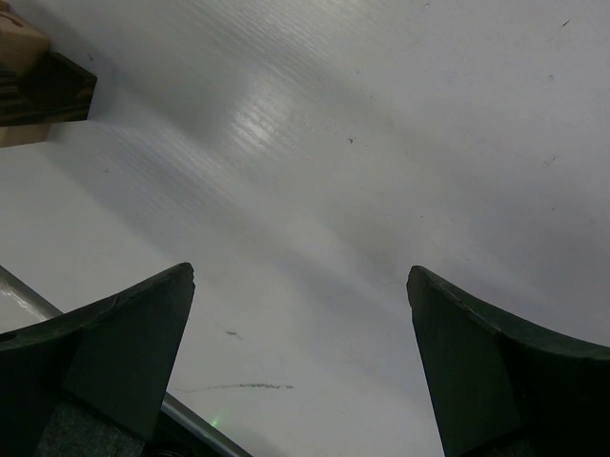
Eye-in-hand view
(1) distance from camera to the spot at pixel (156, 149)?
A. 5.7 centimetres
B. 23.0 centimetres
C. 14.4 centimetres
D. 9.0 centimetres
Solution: B.
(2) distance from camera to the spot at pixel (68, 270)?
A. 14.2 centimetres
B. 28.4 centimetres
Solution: B.
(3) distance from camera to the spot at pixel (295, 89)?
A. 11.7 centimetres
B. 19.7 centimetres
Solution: B.
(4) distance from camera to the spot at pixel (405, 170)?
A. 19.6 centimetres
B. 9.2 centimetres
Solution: A.
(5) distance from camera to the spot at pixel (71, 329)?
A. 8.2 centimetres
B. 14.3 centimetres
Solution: A.
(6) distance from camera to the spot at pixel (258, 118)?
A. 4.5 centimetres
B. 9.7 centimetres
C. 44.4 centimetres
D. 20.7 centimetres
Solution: D.
